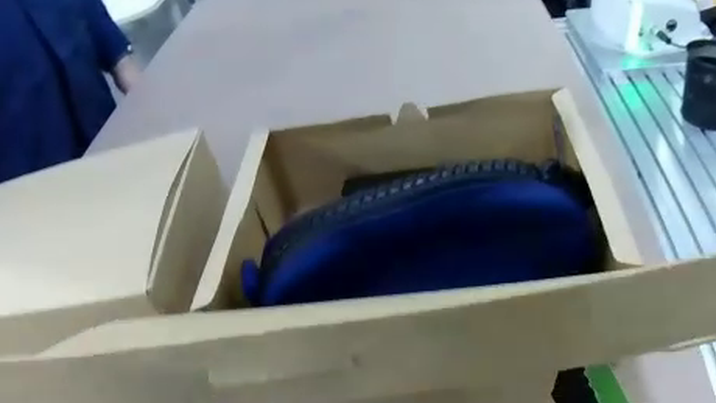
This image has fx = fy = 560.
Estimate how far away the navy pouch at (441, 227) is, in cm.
33.6
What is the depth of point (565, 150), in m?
0.38
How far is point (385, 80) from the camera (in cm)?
62.9
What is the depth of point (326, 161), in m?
0.45
